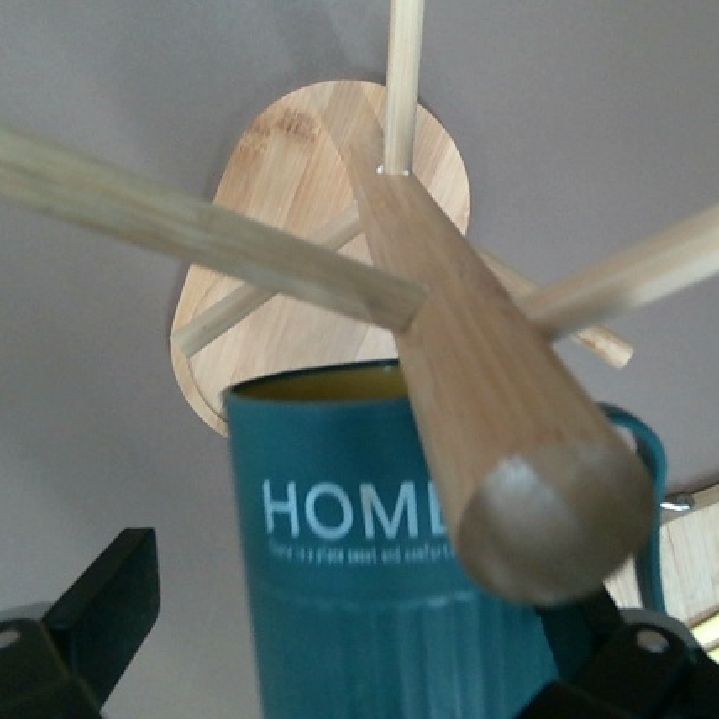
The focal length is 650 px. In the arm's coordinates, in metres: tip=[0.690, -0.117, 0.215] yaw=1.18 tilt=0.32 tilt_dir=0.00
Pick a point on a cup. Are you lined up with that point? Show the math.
Cup: at (350, 583)
Going straight down, the gripper lands at: (349, 569)
Error right in the image ≈ -0.001 m
Error up in the image ≈ 0.023 m, after correcting for the viewing angle (in raw pixels, the point is below the landing spot)
Image right, in the arm's axes = (cos(yaw), sin(yaw)) = (cos(1.18), sin(1.18)) = (0.381, 0.925)
Image up, in the arm's axes = (-sin(yaw), cos(yaw)) = (-0.925, 0.381)
Move = error right · image right + error up · image up = -0.001 · (0.381, 0.925) + 0.023 · (-0.925, 0.381) = (-0.022, 0.008) m
Goal = tip + move = (0.690, -0.117) + (-0.022, 0.008) = (0.668, -0.109) m
Distance to move = √((-0.022)² + 0.008²) = 0.023 m
Lined up (within 0.02 m)? 0.023 ≥ 0.02, so no
